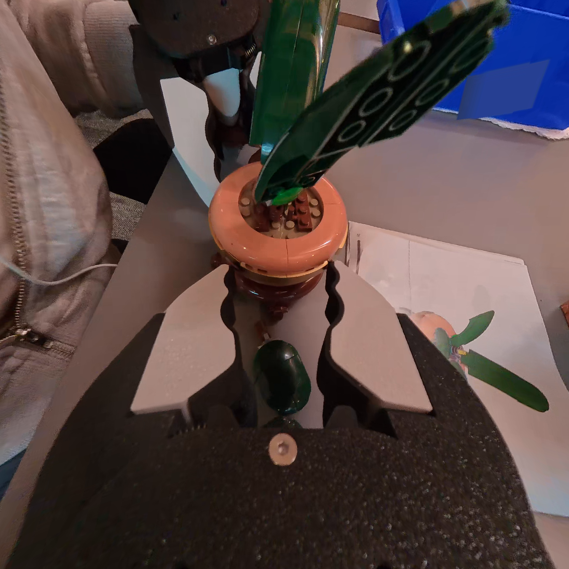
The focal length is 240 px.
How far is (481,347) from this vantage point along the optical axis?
19.0 centimetres

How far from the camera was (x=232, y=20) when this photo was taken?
0.479 ft

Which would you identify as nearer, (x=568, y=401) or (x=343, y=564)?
(x=343, y=564)

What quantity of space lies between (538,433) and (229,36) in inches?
13.07

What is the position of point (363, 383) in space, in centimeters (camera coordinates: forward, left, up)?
(6.7, -2.2, -2.7)

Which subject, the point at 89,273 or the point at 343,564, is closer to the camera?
the point at 343,564

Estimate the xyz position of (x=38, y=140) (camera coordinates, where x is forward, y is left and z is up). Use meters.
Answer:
(0.152, 0.156, 0.091)

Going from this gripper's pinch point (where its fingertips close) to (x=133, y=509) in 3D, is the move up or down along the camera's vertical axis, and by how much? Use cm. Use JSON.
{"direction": "down", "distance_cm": 5.0}

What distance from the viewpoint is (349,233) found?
22.4 centimetres

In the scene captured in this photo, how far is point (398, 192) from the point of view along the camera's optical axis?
25.6 centimetres

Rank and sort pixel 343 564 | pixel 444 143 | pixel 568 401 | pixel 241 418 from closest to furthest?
pixel 343 564 → pixel 241 418 → pixel 568 401 → pixel 444 143

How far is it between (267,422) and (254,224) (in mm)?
122

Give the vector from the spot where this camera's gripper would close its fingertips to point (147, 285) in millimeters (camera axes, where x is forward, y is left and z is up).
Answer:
(37, 102, -11)

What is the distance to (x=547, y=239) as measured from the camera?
0.25 metres

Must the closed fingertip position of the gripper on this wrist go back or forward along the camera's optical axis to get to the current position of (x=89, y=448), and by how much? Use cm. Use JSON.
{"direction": "back", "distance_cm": 9.1}

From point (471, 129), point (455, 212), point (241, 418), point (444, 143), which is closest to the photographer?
point (241, 418)

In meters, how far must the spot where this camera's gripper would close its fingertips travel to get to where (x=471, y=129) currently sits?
0.37

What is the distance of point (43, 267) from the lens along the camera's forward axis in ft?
0.52

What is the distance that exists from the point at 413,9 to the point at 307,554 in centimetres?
61.1

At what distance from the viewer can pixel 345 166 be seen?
26.3 centimetres

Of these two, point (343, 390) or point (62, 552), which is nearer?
point (62, 552)

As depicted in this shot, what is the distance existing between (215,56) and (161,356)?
18.7 cm

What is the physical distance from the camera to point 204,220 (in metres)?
0.21

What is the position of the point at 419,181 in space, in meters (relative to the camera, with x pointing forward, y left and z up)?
(0.268, -0.152, 0.115)

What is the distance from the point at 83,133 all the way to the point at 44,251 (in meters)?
1.50

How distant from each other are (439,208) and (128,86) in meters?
0.33

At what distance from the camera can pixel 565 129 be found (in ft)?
1.14
